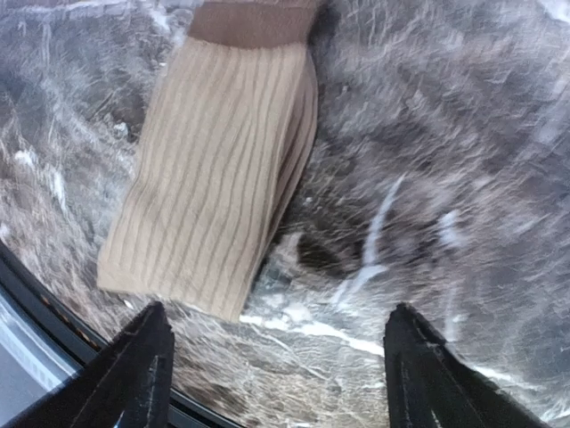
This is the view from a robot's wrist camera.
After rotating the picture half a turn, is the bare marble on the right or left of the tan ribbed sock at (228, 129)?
left
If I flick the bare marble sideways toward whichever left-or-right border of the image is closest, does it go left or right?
right
